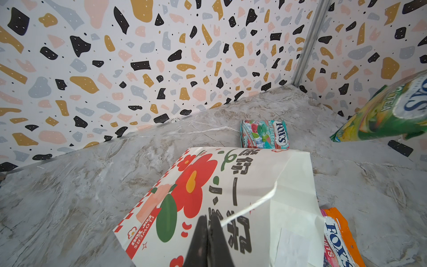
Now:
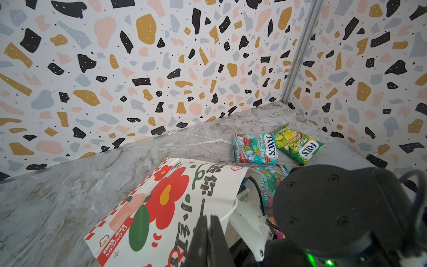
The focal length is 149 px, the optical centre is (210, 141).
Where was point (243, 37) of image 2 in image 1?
[251, 10]
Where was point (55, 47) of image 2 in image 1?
[45, 28]
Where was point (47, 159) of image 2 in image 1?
[52, 149]
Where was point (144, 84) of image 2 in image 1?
[143, 69]
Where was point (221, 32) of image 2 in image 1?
[226, 5]
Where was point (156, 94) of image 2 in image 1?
[157, 79]
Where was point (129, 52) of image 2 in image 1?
[124, 32]
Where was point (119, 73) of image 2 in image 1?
[116, 56]
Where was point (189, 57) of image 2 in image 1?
[191, 36]
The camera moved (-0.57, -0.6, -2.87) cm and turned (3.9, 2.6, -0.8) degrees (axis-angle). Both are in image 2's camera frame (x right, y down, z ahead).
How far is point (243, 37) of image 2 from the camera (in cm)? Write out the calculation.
Same point in image 1: (251, 10)
Lens distortion: small, but non-square pixels can throw off triangulation
Depth by eye ≈ 53.8 cm
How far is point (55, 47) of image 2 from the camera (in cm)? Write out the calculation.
Same point in image 1: (45, 28)
Lens distortion: small, but non-square pixels can throw off triangulation
Depth by eye ≈ 35.7 cm
